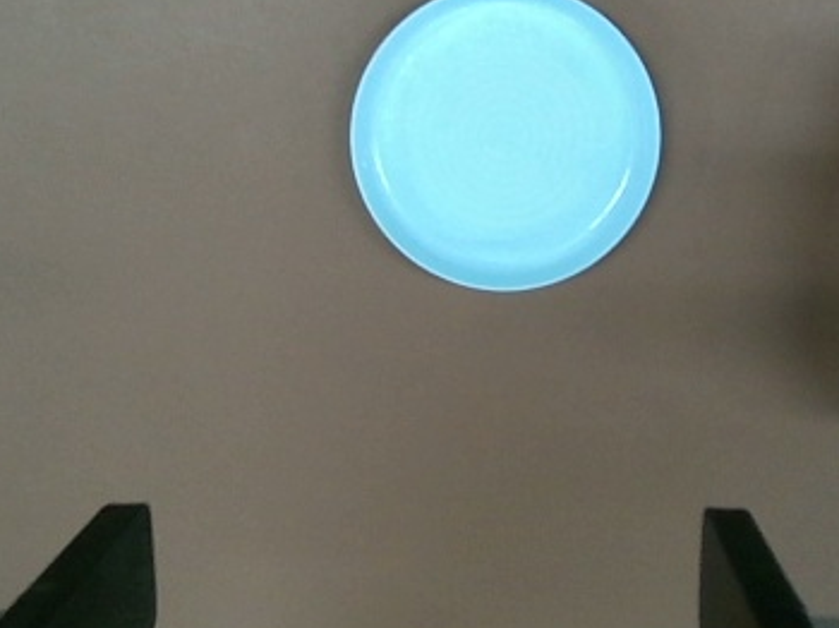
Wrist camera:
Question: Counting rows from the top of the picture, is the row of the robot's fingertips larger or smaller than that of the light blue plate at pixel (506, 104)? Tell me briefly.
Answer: The row number is larger for the robot's fingertips.

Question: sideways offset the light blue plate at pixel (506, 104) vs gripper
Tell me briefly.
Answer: 2.3 cm right.

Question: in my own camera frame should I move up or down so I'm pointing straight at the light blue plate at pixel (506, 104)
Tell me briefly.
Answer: Looks like up.

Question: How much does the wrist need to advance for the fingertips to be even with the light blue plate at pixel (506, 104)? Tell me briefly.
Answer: The light blue plate at pixel (506, 104) is 41.5 cm ahead.

